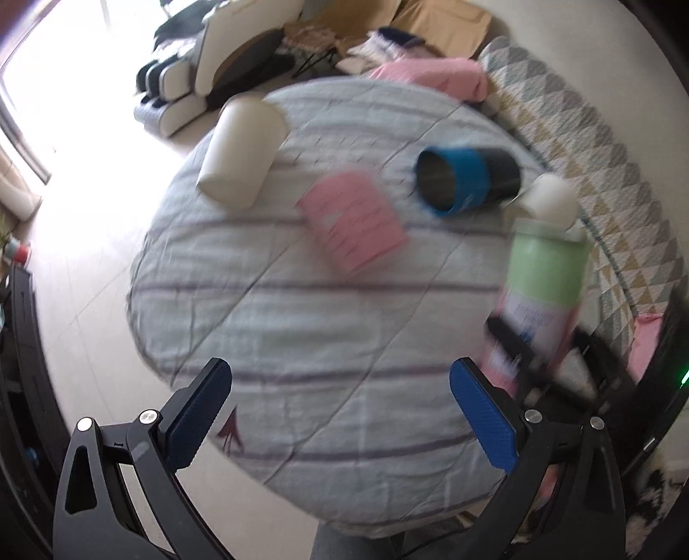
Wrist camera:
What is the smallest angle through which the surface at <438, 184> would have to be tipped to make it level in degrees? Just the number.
67
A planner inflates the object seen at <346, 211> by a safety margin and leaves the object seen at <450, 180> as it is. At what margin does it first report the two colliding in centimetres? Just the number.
6.7
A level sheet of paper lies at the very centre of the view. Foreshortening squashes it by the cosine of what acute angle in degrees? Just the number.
22
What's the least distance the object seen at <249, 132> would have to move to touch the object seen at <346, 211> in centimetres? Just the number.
4.6
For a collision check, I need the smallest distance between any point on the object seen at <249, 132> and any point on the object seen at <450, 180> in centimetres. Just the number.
12.5
